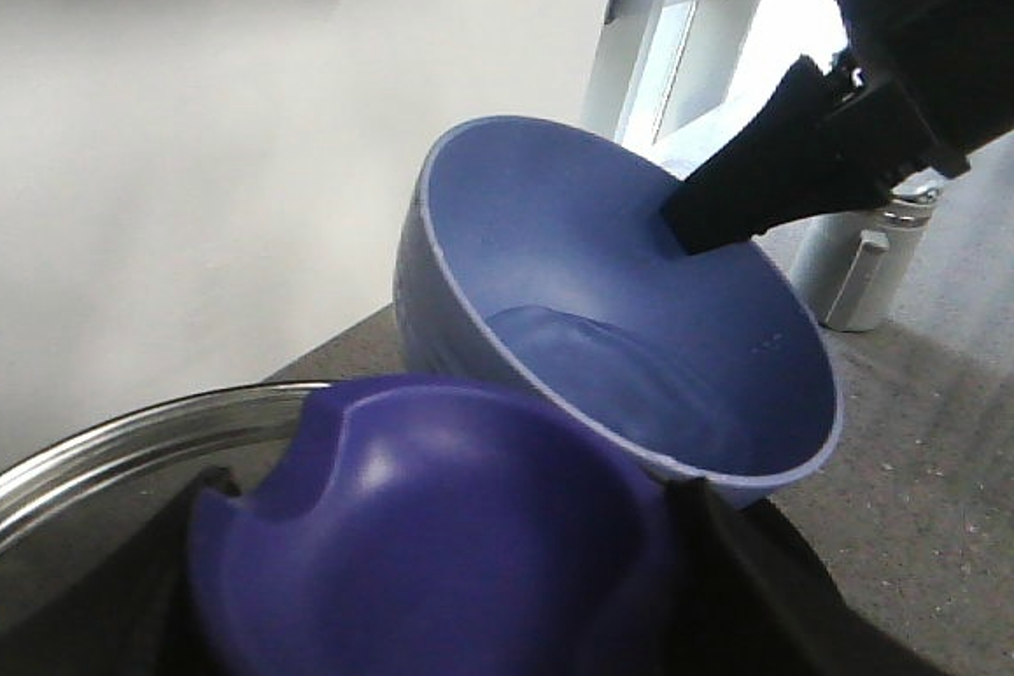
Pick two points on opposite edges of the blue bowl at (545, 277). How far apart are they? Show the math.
Actual size ≈ 14.2 cm
Edge pixels: (409, 210), (840, 401)
Size in pixels = √((840 − 409)² + (401 − 210)²) = 471 px
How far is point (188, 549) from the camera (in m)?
0.087
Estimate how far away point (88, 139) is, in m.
0.361
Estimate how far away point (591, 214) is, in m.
0.325
